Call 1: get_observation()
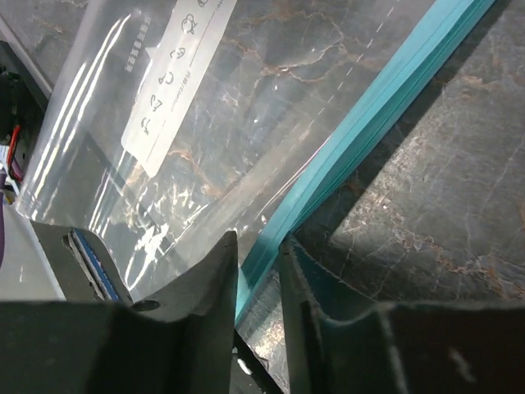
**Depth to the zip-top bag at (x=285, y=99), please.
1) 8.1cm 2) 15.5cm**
2

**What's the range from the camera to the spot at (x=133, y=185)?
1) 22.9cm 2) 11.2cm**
1

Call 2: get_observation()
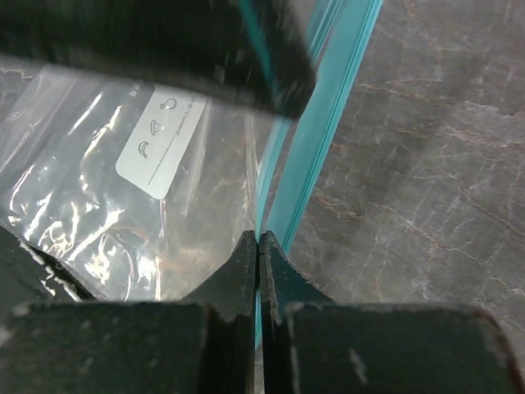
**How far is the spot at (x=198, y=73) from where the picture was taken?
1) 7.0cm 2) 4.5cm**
1

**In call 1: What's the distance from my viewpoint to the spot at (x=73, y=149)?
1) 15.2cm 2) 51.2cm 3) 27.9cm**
3

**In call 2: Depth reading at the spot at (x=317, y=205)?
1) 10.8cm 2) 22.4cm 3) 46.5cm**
2

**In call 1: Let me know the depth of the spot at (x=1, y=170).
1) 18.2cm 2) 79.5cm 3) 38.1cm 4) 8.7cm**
3

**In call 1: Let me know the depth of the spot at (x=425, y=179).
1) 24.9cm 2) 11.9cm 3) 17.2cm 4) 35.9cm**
2

